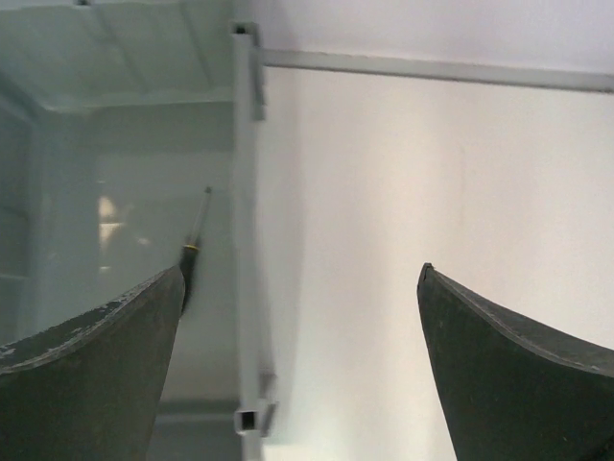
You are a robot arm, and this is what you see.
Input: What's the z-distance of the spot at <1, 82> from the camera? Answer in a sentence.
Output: Measured from the camera, the spot at <1, 82> is 17.1 inches away.
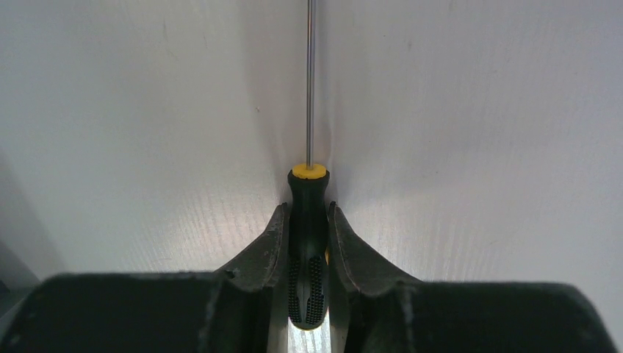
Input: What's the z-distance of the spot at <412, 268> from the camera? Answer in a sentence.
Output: Measured from the camera, the spot at <412, 268> is 6.5 inches away.
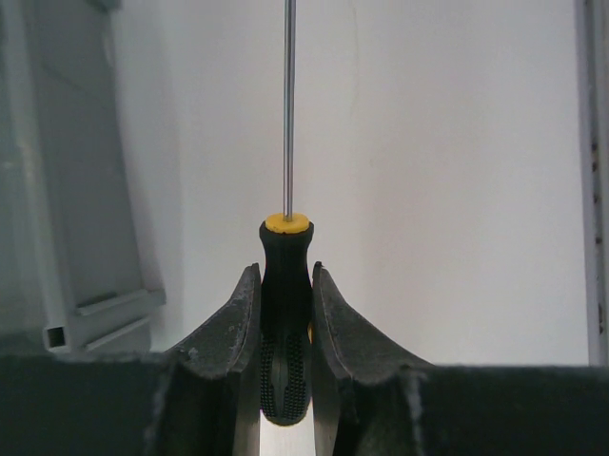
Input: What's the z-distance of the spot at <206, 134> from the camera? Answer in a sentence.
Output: Measured from the camera, the spot at <206, 134> is 16.7 inches away.
